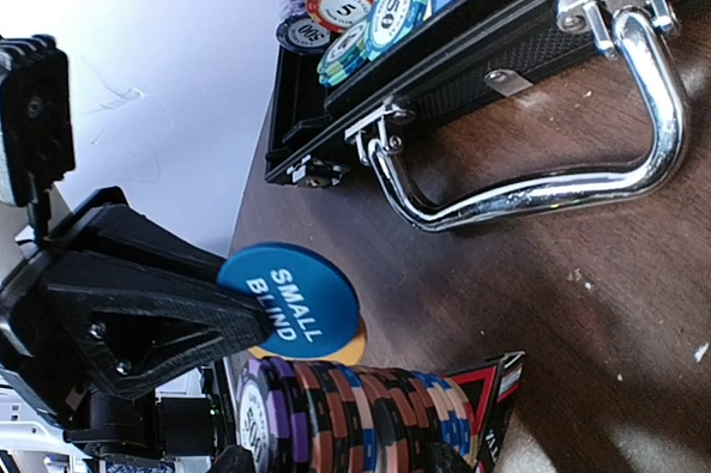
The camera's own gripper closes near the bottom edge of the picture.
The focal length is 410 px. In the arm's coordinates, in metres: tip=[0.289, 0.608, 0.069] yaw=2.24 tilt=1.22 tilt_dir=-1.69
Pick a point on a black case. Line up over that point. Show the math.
Black case: at (501, 25)
Going straight down, the gripper lands at: (339, 464)
Gap right in the image: about 0.058 m
Gap up in the image: about 0.097 m
Image right, in the arm's axes = (cos(yaw), sin(yaw)) = (cos(2.24), sin(2.24)) = (-0.620, 0.784)
Image up, in the arm's axes = (-sin(yaw), cos(yaw)) = (-0.784, -0.620)
Move = gap right * image right + gap up * image up = 0.058 * (-0.620, 0.784) + 0.097 * (-0.784, -0.620) = (-0.112, -0.015) m
Target = tip + move = (0.289, 0.608) + (-0.112, -0.015) = (0.177, 0.593) m
Length of the move = sqrt((-0.112)^2 + (-0.015)^2) = 0.113 m
Lined up to begin with (within 0.02 m)? 0.113 >= 0.02, so no
